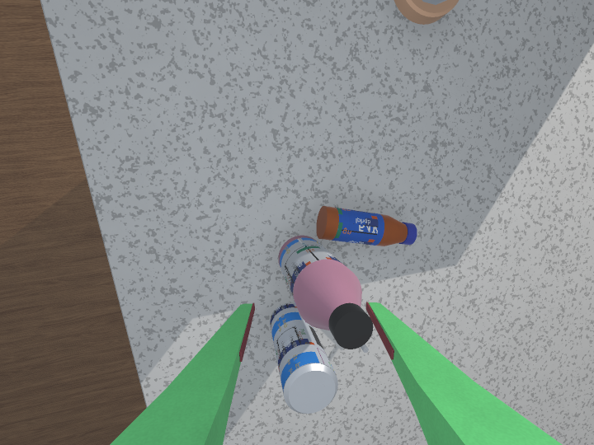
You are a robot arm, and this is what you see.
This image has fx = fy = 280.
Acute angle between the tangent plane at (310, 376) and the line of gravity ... 89 degrees
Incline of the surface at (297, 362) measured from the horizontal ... 90 degrees
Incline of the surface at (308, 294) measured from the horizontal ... 63 degrees
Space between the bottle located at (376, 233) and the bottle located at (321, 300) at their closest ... 5 millimetres
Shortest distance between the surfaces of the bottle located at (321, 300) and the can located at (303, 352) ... 32 millimetres
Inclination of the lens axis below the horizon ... 75 degrees
